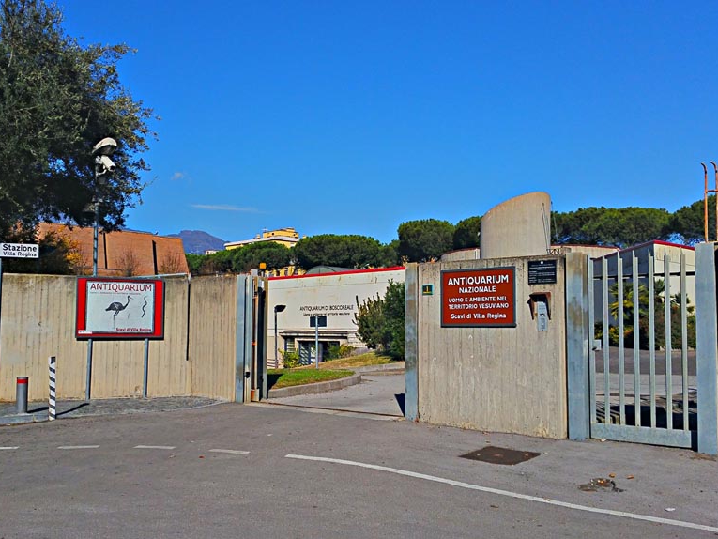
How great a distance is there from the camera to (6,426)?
39.3 feet

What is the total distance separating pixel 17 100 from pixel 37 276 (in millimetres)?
4085

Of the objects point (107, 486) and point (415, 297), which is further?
point (415, 297)

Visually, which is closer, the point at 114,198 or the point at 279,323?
the point at 114,198

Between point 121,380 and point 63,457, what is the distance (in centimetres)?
655

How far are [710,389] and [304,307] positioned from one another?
45.5m

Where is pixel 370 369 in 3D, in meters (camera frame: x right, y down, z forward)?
(0.43, 3.89, 27.51)

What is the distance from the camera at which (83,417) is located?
1302 centimetres

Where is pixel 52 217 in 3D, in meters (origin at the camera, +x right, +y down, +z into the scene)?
(-9.36, -1.59, 21.04)

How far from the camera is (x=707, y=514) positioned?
22.9ft

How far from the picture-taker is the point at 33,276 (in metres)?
15.1

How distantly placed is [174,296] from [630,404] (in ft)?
33.1

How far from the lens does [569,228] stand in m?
68.5

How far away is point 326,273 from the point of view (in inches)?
2097

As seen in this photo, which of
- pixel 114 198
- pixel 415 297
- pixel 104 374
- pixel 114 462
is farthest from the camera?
pixel 114 198

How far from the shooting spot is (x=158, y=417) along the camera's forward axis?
1314 centimetres

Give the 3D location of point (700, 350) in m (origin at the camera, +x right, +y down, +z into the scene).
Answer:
(4.56, 1.09, 9.74)

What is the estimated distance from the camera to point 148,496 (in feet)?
23.7

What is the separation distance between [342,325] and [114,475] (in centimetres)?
4282

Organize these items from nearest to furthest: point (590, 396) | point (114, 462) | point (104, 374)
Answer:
point (114, 462) → point (590, 396) → point (104, 374)

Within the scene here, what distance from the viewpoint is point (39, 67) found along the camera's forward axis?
17040mm

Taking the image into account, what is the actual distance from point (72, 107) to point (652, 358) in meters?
14.1

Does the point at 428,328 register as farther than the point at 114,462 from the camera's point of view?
Yes
